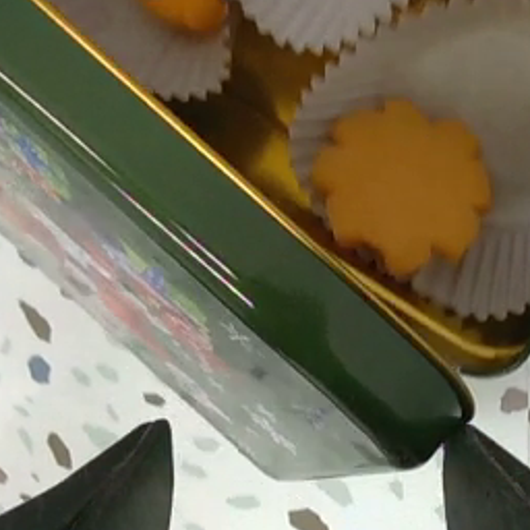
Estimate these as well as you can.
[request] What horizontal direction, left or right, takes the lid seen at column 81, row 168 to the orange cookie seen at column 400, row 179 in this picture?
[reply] right
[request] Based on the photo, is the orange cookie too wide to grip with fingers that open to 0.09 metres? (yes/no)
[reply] no
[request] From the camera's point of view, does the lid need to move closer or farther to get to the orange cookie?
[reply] farther
